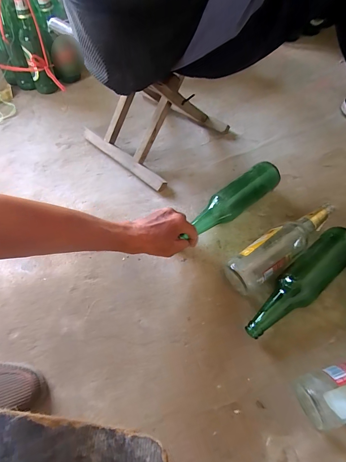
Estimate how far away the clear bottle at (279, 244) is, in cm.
54.1
